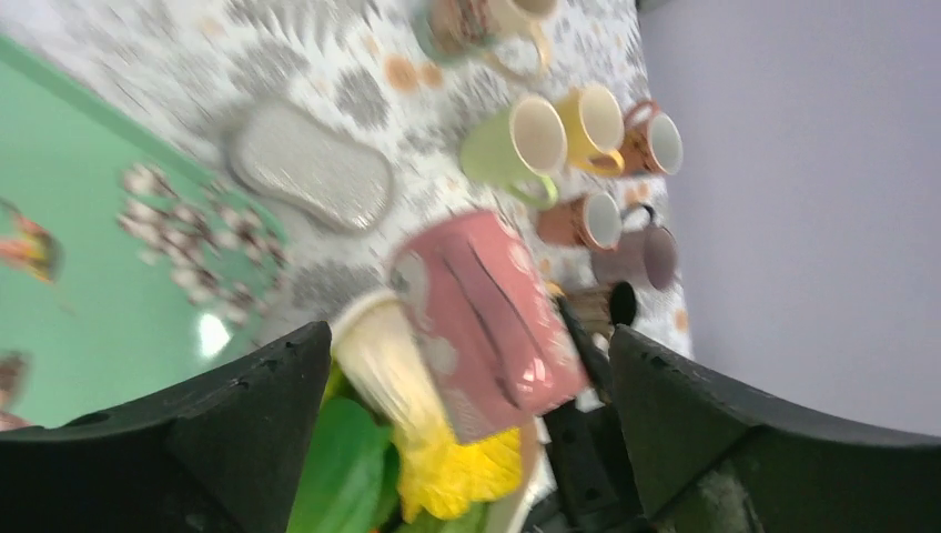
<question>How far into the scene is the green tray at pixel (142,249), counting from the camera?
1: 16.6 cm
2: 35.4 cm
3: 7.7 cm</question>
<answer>2</answer>
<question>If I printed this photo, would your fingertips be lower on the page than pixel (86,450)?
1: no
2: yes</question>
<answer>1</answer>
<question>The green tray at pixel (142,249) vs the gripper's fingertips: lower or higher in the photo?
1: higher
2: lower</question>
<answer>1</answer>
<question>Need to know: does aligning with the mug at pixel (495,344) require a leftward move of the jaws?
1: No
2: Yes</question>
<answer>1</answer>
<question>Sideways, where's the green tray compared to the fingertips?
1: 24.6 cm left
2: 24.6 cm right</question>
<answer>1</answer>
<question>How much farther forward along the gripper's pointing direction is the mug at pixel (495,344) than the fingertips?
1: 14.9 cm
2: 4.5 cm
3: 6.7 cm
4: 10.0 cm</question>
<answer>2</answer>
